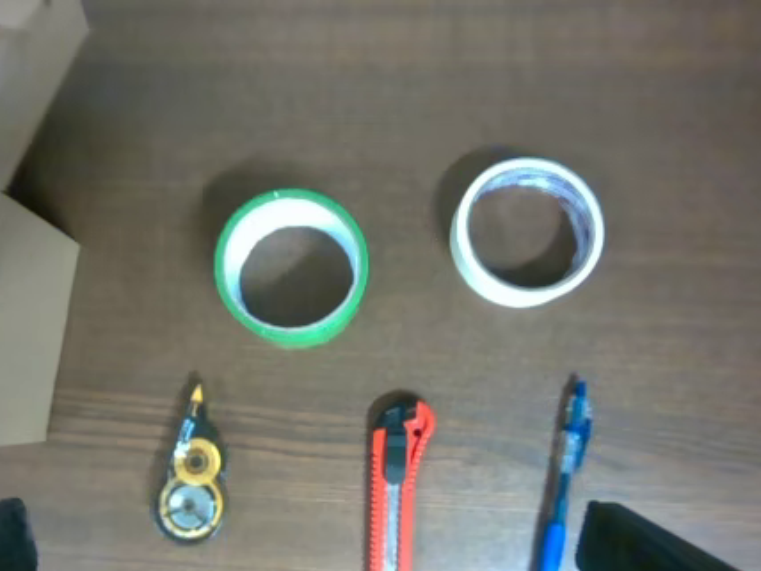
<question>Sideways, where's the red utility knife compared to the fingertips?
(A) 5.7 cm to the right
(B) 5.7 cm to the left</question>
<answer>(A) 5.7 cm to the right</answer>
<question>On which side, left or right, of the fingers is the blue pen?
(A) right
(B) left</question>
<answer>(A) right</answer>
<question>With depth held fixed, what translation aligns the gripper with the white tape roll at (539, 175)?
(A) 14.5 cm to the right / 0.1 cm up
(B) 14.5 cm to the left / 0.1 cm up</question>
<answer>(A) 14.5 cm to the right / 0.1 cm up</answer>
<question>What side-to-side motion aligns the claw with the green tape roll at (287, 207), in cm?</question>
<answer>1.7 cm to the left</answer>
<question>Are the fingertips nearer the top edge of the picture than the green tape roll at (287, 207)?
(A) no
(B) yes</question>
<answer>(A) no</answer>
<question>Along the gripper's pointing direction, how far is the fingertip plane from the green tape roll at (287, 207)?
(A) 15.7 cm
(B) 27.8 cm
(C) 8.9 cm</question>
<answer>(B) 27.8 cm</answer>
